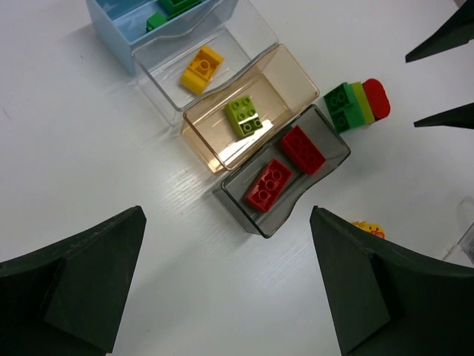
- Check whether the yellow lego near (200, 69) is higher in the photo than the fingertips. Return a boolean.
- True.
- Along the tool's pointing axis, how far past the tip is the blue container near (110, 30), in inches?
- 9.0 in.
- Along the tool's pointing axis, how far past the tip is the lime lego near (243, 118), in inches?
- 8.5 in.
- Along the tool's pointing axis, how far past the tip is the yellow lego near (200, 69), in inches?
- 10.1 in.
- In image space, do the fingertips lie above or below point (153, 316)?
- Above.
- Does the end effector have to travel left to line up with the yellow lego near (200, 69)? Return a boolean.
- True
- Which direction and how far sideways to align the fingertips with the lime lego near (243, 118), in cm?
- 1.3 cm to the right.
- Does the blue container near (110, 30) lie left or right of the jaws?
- Left.
